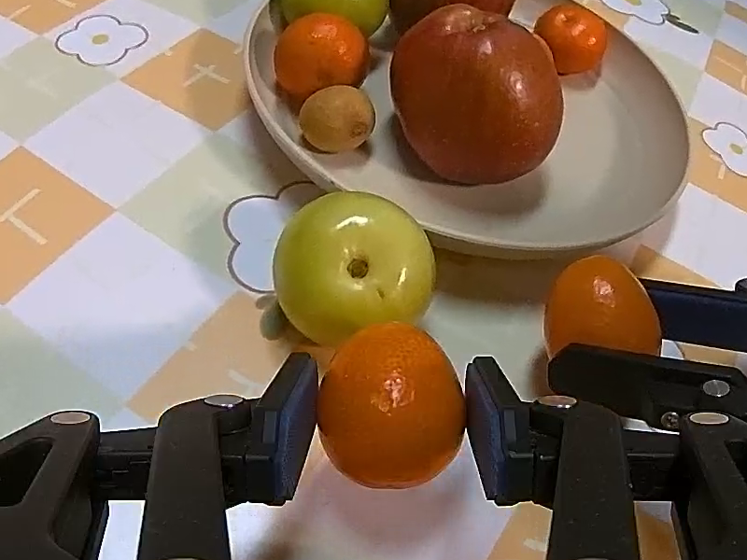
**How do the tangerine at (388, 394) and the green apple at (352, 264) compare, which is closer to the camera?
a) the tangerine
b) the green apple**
a

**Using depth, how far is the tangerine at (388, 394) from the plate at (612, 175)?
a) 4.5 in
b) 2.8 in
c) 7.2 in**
c

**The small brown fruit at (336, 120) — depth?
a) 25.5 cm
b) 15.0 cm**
a

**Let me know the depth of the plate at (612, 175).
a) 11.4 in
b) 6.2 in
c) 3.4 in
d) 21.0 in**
a

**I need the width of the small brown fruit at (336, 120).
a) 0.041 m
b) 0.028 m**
b

